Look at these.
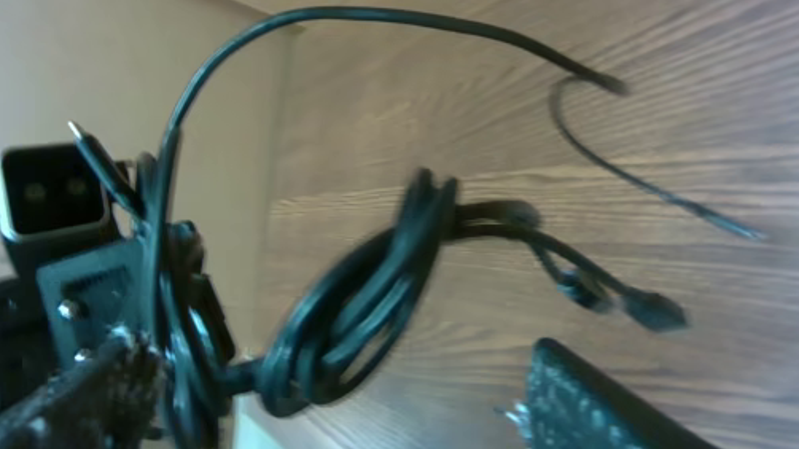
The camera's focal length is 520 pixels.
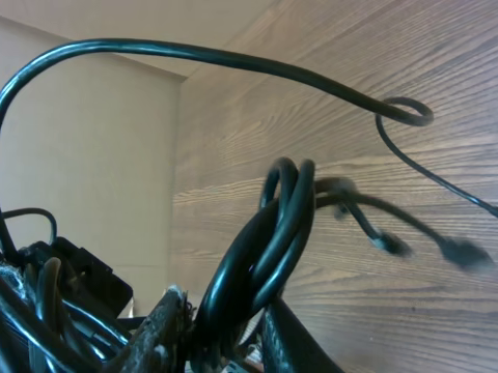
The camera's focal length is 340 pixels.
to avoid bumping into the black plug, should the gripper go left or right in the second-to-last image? left
